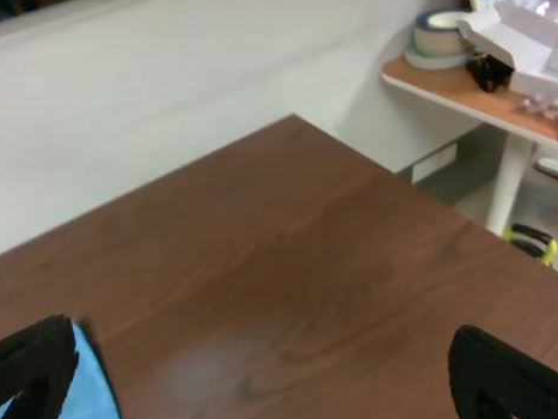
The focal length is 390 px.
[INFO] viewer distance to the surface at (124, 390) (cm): 54
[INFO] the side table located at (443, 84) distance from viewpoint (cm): 101
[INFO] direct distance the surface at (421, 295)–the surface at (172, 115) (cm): 61
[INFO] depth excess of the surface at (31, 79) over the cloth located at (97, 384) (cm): 13
